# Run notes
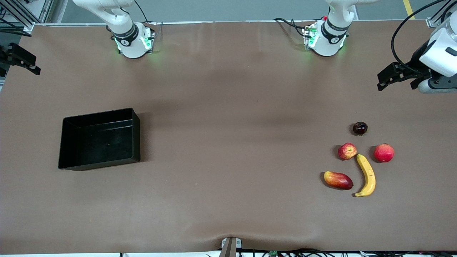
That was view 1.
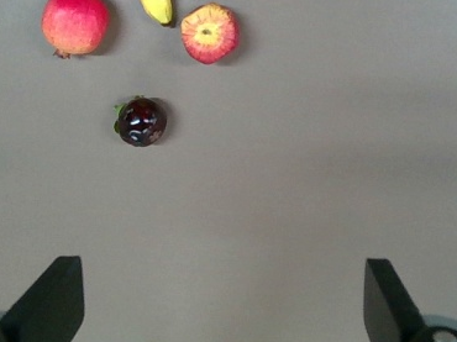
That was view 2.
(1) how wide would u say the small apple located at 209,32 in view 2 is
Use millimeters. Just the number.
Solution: 66
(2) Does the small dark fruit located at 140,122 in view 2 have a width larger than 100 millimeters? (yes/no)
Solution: no
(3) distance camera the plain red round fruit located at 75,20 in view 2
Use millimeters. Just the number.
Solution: 549
